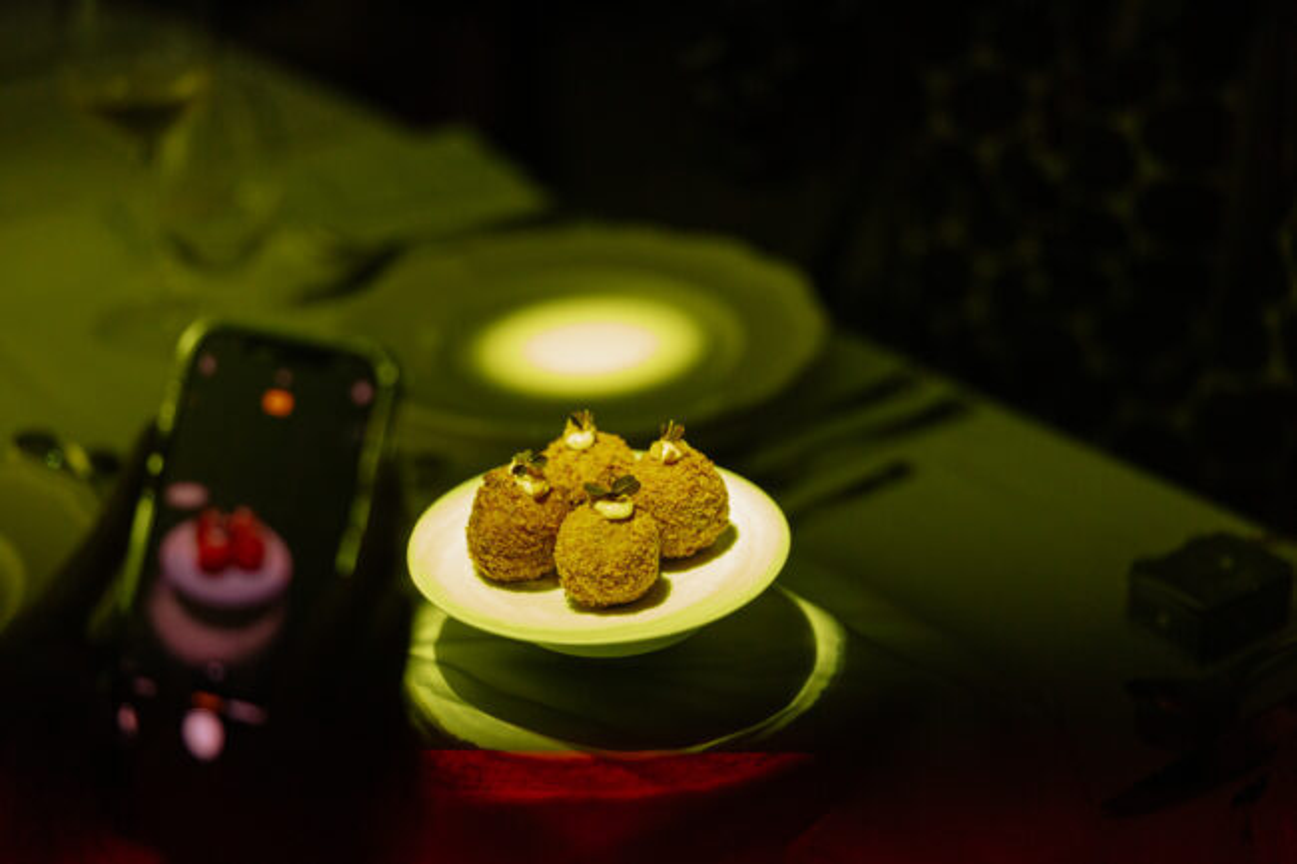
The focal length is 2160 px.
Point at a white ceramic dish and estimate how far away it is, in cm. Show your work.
Position in the image: (615, 625)
Edges: (416, 585), (783, 565)
Apparent span = sqrt((783 - 416)**2 + (585 - 565)**2) = 368 px
Actual span ~ 12.9 cm
Distance from the camera = focal length * actual span / apparent span = 2160 * 12.9 / 368 = 75.7 cm
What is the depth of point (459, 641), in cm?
81.0
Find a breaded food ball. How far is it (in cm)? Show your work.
Position in the image: (683, 493)
Edges: (663, 428), (699, 549)
Apparent span = sqrt((699 - 663)**2 + (549 - 428)**2) = 126 px
Actual span ~ 4.5 cm
Distance from the camera = focal length * actual span / apparent span = 2160 * 4.5 / 126 = 77.1 cm
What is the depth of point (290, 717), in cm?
80.4
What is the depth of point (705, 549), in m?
0.770
